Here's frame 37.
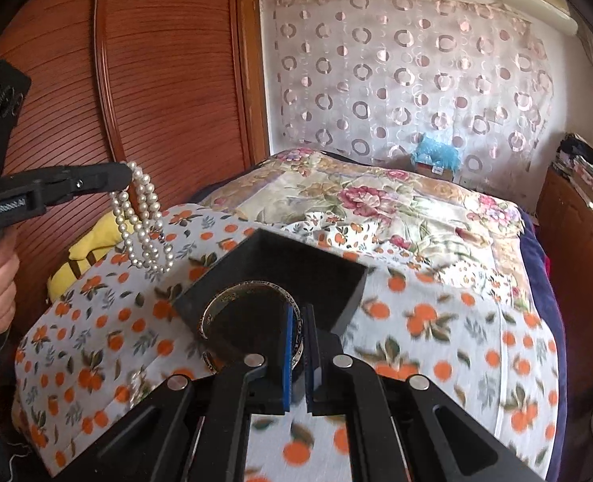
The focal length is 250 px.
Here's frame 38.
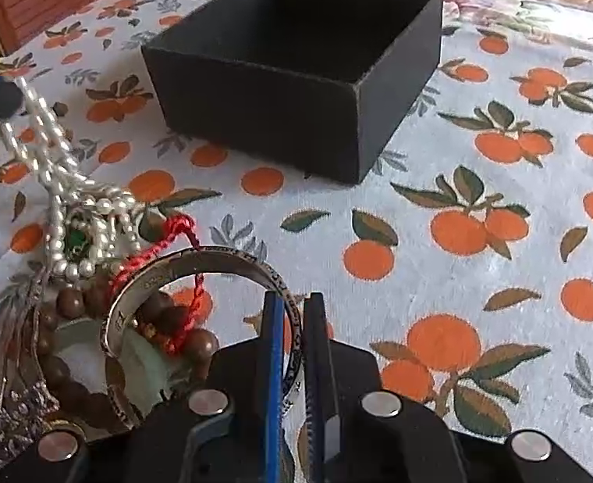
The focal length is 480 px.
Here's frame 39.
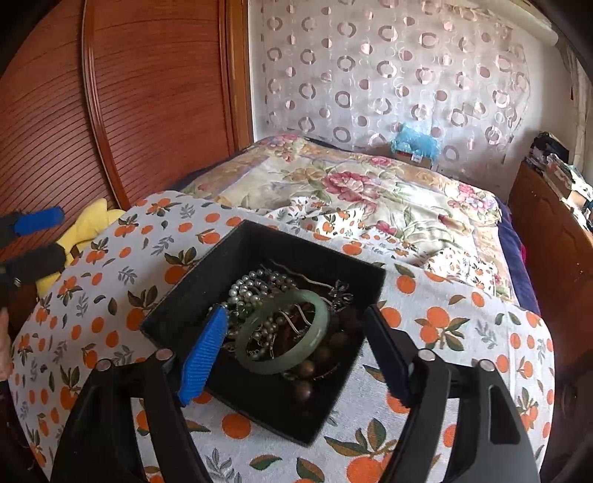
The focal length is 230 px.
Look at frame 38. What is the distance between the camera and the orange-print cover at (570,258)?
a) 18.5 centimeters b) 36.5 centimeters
a
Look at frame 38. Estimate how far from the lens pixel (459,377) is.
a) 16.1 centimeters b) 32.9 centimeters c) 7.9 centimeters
a
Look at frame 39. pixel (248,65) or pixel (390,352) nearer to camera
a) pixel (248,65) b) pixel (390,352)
b
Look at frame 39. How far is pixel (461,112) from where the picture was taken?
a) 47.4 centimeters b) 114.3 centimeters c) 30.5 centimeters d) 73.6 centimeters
b
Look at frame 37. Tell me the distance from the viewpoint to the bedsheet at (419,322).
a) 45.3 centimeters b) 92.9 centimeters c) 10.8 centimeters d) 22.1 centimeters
d
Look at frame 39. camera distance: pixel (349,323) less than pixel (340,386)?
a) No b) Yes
a
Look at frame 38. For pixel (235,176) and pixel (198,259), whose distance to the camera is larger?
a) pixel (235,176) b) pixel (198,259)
a
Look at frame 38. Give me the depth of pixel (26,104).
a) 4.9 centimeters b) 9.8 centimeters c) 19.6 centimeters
c
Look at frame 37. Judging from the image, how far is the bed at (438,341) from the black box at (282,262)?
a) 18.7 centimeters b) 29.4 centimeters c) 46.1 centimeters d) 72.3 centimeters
a
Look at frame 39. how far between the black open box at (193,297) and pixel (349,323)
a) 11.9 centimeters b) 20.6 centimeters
a
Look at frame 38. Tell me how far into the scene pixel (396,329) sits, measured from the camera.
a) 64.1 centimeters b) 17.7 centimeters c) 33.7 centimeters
b
